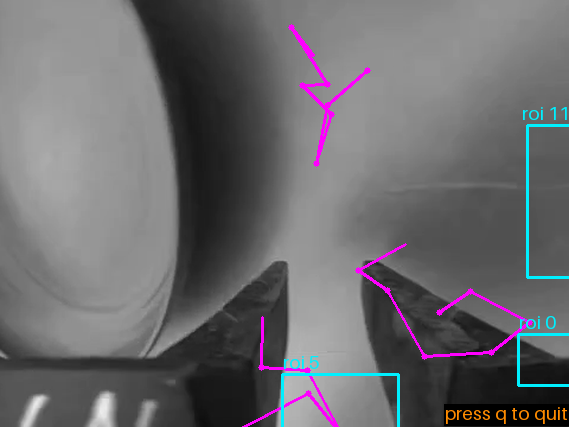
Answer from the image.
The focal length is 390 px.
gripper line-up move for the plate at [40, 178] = left by 13.6 centimetres, then up by 0.8 centimetres
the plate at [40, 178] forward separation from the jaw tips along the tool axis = 8.9 centimetres
